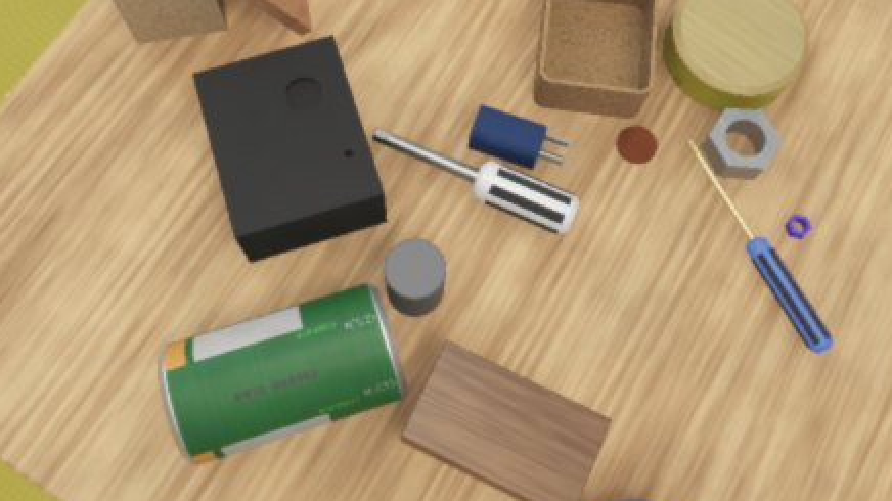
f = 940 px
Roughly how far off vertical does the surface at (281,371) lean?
approximately 81°
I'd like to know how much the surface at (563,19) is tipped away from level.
approximately 0°
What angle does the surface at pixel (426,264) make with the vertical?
approximately 90°
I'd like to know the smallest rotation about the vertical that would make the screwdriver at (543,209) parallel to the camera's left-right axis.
approximately 24°
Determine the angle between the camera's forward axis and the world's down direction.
approximately 16°
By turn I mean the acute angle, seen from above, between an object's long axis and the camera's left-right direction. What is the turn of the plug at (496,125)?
approximately 20°
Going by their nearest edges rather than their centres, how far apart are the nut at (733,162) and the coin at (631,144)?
approximately 0.027 m
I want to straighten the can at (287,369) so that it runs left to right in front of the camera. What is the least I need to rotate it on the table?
approximately 18°
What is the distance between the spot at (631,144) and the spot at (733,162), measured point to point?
approximately 0.062 m
